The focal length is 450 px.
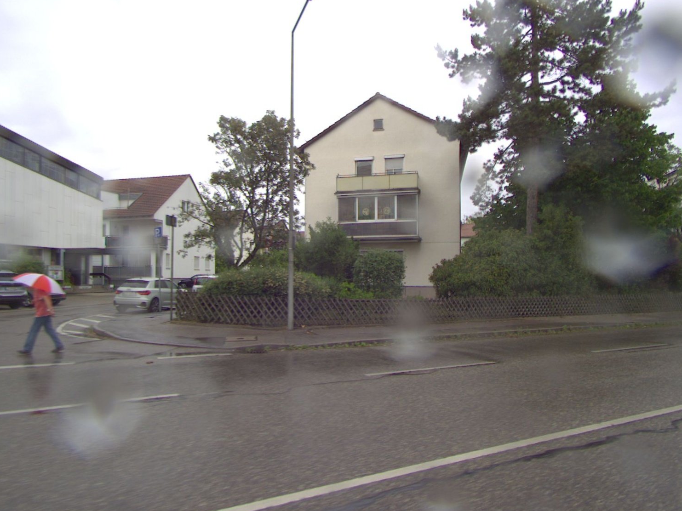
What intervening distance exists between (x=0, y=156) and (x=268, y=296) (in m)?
22.4

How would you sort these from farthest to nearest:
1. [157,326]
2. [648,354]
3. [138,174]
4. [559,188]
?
[138,174] → [559,188] → [157,326] → [648,354]

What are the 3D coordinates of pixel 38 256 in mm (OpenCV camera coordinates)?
(-19854, 55, 28305)

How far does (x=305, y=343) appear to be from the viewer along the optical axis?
34.7 feet

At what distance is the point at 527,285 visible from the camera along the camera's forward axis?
66.3 feet

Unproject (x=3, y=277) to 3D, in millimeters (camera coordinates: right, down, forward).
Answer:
(-14185, 885, 18008)

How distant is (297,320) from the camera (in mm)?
13051

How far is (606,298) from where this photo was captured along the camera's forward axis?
20239mm

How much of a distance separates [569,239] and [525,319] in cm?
466

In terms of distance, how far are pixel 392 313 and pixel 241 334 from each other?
5.81m

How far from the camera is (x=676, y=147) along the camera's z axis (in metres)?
27.7

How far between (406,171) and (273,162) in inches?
511

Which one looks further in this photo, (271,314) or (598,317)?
(598,317)

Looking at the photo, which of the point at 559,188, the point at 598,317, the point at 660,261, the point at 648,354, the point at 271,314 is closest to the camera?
the point at 648,354

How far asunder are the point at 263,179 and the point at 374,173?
462 inches

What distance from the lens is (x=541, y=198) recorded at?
2119 cm

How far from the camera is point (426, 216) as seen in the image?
26.6m

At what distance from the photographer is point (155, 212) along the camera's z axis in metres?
41.5

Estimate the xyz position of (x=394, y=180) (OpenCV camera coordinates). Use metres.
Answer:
(2.96, -4.03, 25.83)

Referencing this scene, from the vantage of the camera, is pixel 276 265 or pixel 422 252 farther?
pixel 422 252

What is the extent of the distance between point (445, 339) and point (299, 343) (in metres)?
3.90

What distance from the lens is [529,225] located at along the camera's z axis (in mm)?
18631

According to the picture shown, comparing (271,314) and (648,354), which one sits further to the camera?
(271,314)
